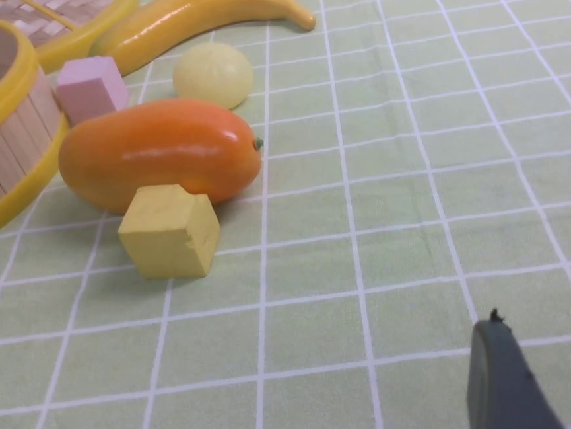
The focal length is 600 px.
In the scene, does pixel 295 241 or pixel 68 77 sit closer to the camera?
pixel 295 241

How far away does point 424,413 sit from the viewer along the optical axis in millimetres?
219

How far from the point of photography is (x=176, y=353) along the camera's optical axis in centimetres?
26.2

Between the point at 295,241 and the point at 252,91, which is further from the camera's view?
the point at 252,91

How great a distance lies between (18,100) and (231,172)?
0.447ft

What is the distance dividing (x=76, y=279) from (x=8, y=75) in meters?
0.13

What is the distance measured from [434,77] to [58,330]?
0.27m

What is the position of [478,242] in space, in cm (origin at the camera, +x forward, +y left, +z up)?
(27.4, -9.0, -1.3)

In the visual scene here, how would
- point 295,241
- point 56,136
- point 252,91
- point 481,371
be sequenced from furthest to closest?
point 252,91, point 56,136, point 295,241, point 481,371

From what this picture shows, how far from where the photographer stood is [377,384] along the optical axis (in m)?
0.23

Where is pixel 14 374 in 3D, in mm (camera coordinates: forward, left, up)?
(273, 119, -71)

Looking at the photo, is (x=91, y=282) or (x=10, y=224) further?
(x=10, y=224)

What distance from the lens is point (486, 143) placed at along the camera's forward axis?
1.064 ft

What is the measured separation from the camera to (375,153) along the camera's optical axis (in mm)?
338

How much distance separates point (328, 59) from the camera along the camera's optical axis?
42.7cm

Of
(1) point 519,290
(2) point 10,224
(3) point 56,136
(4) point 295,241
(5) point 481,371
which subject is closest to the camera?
(5) point 481,371

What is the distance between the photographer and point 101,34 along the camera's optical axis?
465mm

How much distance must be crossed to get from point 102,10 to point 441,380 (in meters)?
0.42

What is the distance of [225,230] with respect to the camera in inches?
12.42

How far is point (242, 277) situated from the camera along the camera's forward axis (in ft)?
0.94

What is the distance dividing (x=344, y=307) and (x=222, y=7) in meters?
0.30

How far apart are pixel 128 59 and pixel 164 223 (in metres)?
0.22

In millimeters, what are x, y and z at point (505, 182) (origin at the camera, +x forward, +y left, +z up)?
(300, -112, 17)
